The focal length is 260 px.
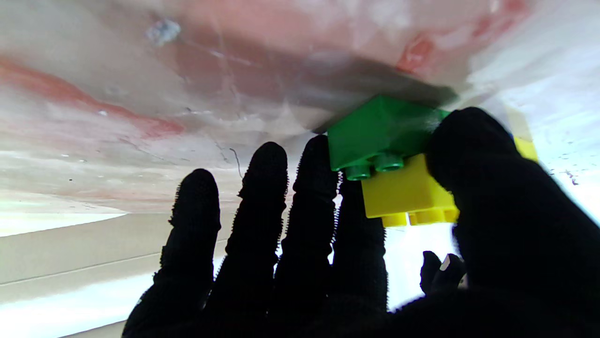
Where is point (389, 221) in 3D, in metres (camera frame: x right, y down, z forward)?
(0.037, 0.020, 0.096)

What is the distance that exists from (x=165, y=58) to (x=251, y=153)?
8.1cm

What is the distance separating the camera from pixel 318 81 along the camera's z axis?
80 millimetres

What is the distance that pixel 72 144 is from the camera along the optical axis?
120 mm

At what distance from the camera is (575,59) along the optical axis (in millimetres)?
74

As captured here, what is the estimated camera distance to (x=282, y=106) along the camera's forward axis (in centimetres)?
9.4

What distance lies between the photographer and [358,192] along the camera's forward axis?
110 mm

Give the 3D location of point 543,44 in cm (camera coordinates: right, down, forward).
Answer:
(6.8, -3.3, 6.8)

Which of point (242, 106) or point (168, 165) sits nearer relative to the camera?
point (242, 106)

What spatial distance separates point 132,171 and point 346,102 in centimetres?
14.9

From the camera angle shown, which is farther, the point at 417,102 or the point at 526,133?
the point at 526,133

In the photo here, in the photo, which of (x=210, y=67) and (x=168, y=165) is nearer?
(x=210, y=67)

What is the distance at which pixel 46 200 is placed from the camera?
25.0cm

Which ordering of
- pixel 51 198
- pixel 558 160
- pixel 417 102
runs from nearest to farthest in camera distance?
pixel 417 102 < pixel 558 160 < pixel 51 198

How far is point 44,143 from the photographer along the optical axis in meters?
0.116

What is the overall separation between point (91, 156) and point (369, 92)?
0.145m

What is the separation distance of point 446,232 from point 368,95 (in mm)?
809

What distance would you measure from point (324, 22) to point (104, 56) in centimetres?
5.6

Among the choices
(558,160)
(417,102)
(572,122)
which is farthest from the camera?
(558,160)

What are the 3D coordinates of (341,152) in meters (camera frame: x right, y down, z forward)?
(0.019, -0.006, 0.098)

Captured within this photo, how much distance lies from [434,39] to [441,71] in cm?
1.6

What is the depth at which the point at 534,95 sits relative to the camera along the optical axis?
0.312ft

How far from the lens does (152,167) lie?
0.535ft
